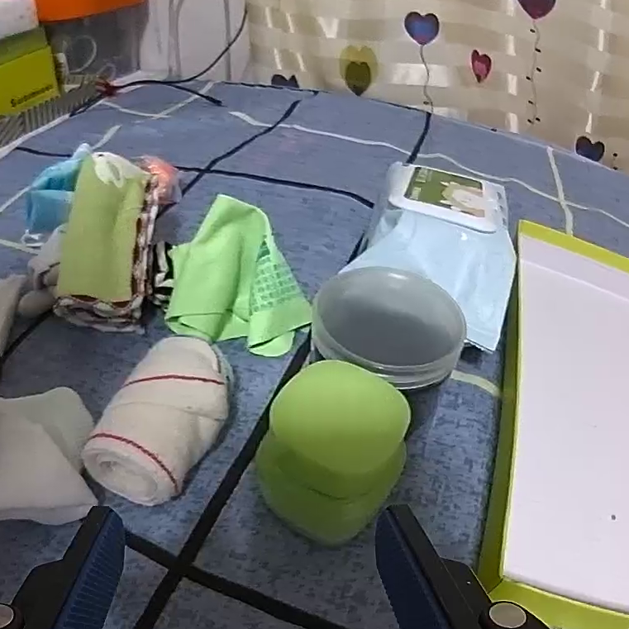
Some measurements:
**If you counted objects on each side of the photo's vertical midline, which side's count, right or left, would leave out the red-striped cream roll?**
right

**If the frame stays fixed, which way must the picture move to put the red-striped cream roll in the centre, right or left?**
right

